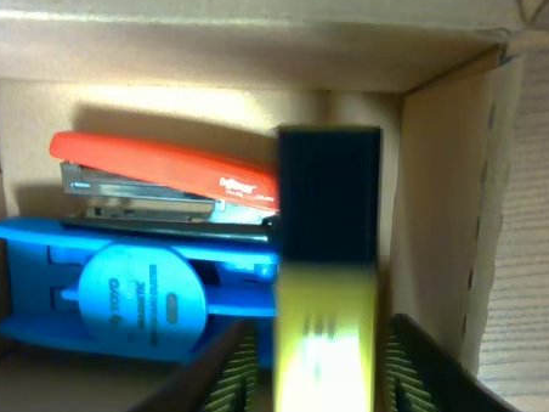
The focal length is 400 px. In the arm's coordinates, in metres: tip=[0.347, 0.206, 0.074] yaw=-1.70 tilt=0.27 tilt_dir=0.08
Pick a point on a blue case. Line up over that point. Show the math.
Blue case: pixel (120, 294)
Where the gripper would land: (317, 344)
Offset right in the picture ≈ -0.083 m
Offset up in the picture ≈ -0.015 m (as if seen from straight overhead; perspective puts the point's pixel above the landing spot)
Picture right, in the arm's axes = (cos(yaw), sin(yaw)) = (cos(-1.70), sin(-1.70)) = (-0.129, -0.992)
Picture up, in the arm's axes = (-sin(yaw), cos(yaw)) = (0.992, -0.129)
Move = offset right × picture right + offset up × picture up = -0.083 × (-0.129, -0.992) + (-0.015) × (0.992, -0.129) = (-0.004, 0.084) m
New position = tip + move = (0.347, 0.206) + (-0.004, 0.084) = (0.343, 0.290) m
Distance to move = √((-0.004)² + 0.084²) = 0.084 m
Lined up already (within 0.02 m)? 0.084 ≥ 0.02, so no
